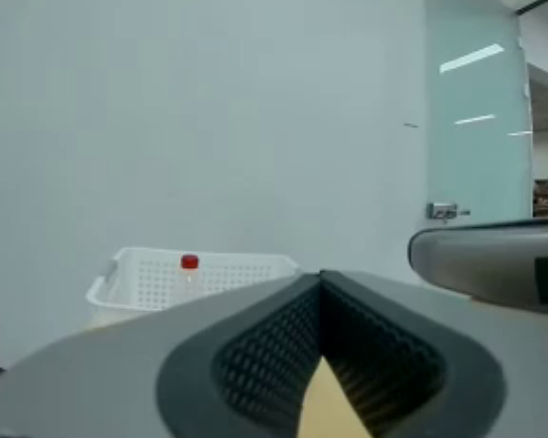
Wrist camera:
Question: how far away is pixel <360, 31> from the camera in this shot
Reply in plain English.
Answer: The range from the camera to pixel <360, 31> is 1181 millimeters.

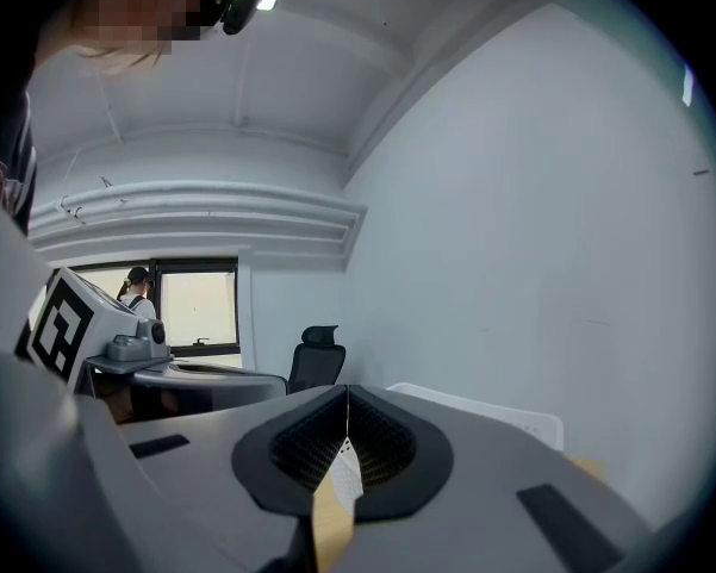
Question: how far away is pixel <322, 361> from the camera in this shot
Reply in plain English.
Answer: The range from the camera to pixel <322, 361> is 1209 millimeters.

